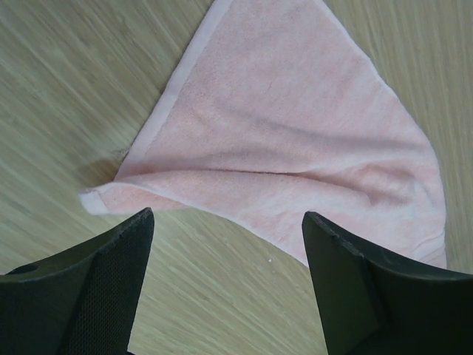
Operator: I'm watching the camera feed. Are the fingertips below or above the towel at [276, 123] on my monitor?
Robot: The fingertips appear below the towel at [276, 123] in the photo.
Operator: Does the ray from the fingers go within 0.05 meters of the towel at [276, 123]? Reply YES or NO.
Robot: NO
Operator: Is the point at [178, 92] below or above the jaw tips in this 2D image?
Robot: In the 2D image, the point at [178, 92] is above the jaw tips.
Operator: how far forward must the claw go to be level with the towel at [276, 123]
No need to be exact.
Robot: I'd say 18 centimeters.
